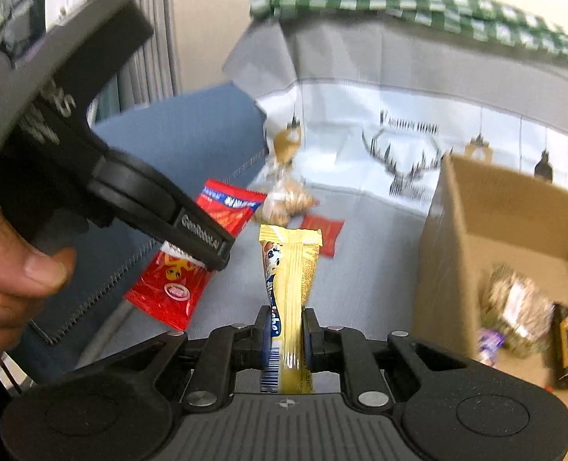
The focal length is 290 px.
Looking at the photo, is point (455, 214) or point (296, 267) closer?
point (296, 267)

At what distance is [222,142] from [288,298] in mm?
348

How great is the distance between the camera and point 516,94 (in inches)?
16.10

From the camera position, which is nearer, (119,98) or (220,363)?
(220,363)

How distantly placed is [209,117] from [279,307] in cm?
37.2

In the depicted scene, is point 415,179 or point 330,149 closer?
point 415,179

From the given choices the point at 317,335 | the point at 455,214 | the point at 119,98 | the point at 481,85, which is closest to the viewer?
the point at 317,335

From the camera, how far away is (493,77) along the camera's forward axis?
41.9 cm

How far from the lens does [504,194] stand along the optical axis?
0.936 ft

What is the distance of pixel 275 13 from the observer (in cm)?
49.0

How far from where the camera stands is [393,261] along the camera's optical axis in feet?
1.098

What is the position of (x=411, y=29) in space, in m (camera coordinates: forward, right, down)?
(0.449, 0.257, -0.416)

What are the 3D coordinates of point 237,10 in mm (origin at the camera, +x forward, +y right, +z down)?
(698, -144, -676)

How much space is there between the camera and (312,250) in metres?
0.149

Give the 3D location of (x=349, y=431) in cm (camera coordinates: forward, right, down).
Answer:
(4.5, 1.2, 3.8)

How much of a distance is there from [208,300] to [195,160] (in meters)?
0.187

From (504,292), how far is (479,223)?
148 mm

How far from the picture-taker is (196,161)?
1.225 feet

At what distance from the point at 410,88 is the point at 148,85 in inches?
29.53

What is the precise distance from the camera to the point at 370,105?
53.4 centimetres

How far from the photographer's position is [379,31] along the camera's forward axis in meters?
0.476

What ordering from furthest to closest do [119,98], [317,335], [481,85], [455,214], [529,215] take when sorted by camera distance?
[119,98] > [481,85] > [529,215] > [455,214] > [317,335]

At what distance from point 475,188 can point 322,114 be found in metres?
0.362
